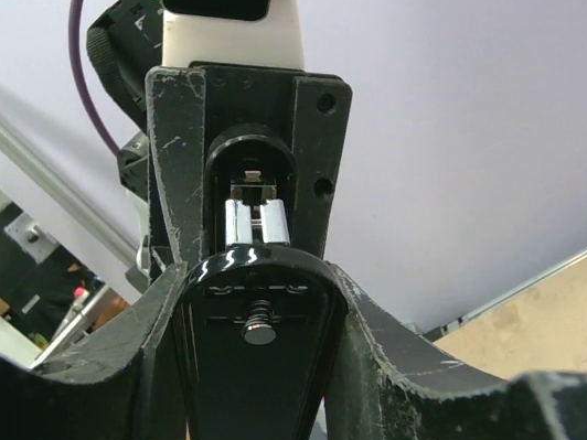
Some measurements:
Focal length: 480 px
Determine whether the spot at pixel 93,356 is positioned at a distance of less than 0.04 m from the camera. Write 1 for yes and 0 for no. 0
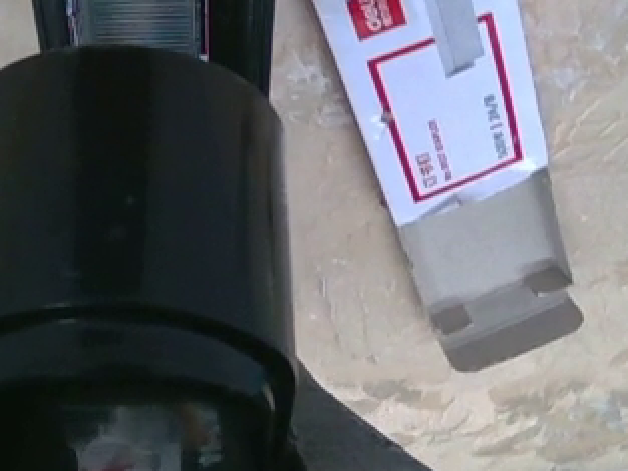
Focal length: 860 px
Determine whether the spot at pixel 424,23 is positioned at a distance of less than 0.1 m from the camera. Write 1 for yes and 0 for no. 0
